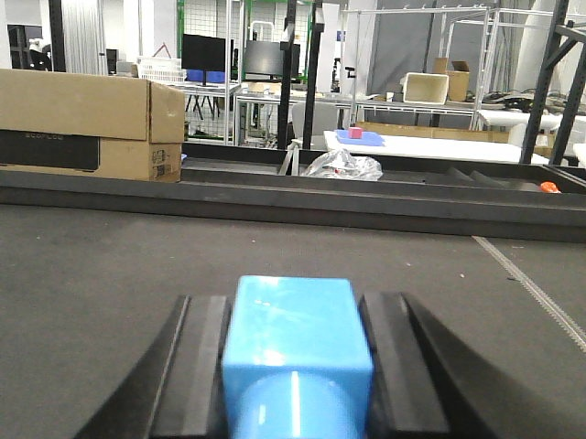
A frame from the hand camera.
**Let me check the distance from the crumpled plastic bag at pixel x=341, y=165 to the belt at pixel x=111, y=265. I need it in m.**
about 1.091 m

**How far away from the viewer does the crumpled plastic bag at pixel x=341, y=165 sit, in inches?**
about 67.5 in

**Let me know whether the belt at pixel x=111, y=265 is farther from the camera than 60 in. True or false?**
false

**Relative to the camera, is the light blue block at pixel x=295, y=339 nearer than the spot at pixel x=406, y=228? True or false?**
true

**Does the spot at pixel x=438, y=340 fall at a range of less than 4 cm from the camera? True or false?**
false

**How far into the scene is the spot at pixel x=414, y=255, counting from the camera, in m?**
about 0.893 m

